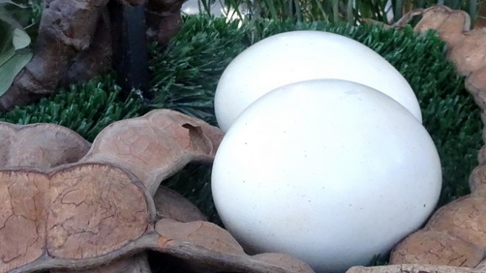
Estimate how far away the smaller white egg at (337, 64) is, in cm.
72.2
